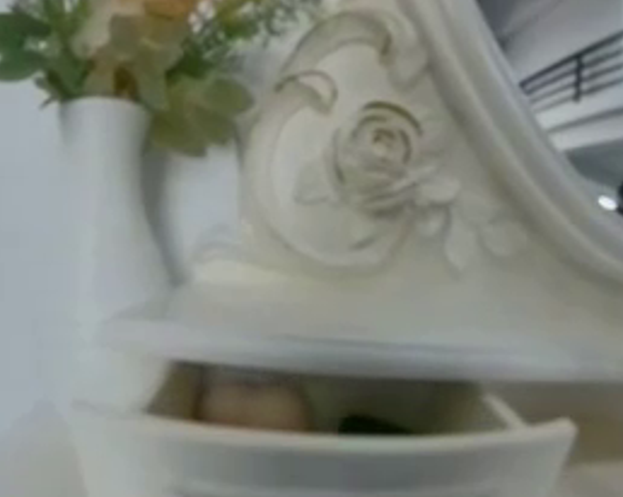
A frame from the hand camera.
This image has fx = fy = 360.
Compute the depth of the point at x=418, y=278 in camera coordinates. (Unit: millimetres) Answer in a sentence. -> Relative to the camera, the point at x=418, y=278 sits at a depth of 254 millimetres.
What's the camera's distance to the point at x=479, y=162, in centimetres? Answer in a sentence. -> The camera sees the point at x=479, y=162 at a depth of 25.3 centimetres.
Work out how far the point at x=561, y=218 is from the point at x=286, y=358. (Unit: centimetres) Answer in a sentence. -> Measured point to point, the point at x=561, y=218 and the point at x=286, y=358 are 23.9 centimetres apart.
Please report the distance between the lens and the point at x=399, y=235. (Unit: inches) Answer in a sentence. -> From where the picture was taken, the point at x=399, y=235 is about 9.9 inches away.
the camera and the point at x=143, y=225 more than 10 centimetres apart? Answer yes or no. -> yes
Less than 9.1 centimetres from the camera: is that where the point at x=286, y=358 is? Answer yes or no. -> no
